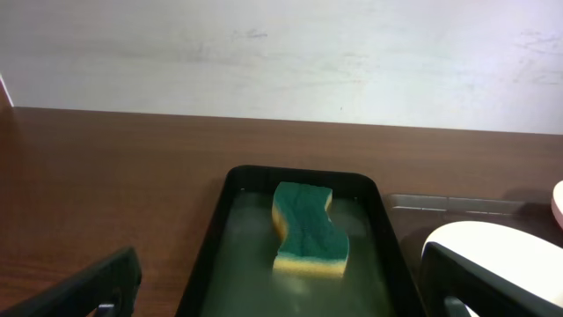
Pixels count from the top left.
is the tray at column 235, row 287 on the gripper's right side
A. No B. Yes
A. No

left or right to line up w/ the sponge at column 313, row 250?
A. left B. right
B. right

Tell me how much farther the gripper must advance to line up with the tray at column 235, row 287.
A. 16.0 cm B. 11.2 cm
B. 11.2 cm

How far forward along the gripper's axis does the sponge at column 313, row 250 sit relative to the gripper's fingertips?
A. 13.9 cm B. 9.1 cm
A. 13.9 cm

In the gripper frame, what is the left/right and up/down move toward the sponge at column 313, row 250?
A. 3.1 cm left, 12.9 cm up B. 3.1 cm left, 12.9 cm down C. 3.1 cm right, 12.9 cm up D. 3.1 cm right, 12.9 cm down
D. 3.1 cm right, 12.9 cm down

